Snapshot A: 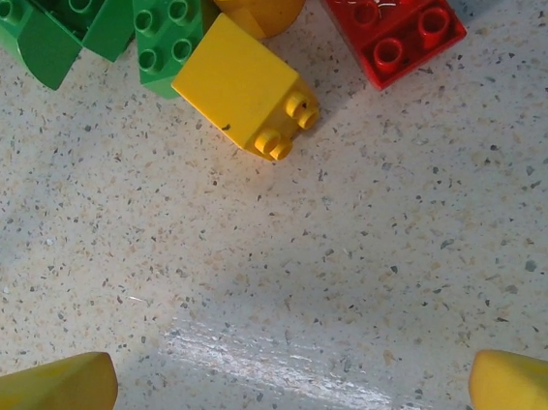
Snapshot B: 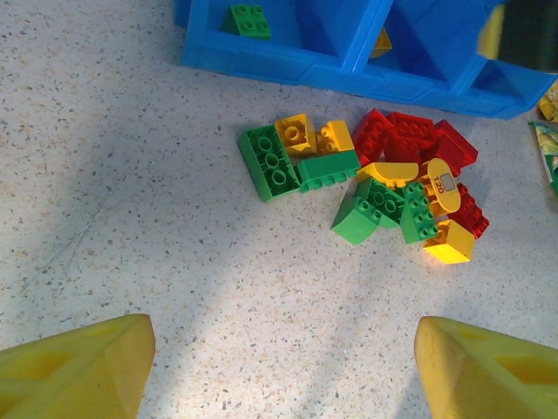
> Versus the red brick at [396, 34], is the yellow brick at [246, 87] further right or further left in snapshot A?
Left
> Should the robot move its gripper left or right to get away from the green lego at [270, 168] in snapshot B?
Right
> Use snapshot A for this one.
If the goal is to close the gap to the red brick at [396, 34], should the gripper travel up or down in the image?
Up
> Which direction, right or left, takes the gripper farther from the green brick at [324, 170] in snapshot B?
Left
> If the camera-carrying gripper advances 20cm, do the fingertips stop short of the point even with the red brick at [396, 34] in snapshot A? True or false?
False
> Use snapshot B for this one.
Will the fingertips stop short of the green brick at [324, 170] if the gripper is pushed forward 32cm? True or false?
False
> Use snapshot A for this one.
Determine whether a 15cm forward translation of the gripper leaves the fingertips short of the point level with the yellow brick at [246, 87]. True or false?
False
